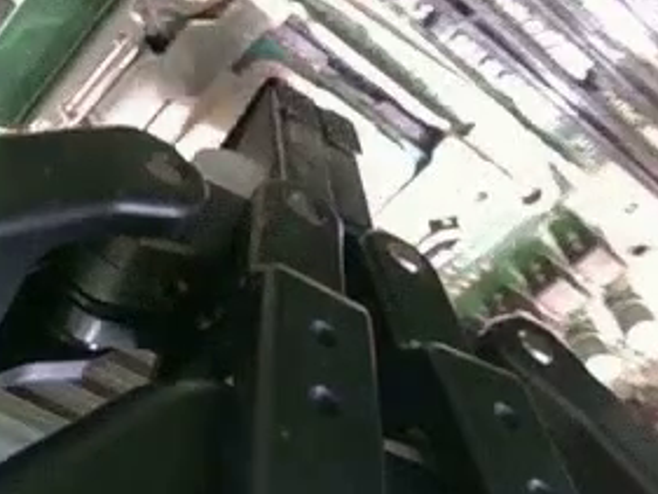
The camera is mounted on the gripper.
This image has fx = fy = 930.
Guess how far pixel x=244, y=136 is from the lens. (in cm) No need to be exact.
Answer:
16 cm
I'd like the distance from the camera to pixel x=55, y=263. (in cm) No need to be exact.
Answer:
11 cm
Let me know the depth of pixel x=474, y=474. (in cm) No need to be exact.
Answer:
9 cm
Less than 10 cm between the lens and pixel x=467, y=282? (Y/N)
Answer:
N
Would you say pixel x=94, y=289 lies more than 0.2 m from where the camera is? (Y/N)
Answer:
N
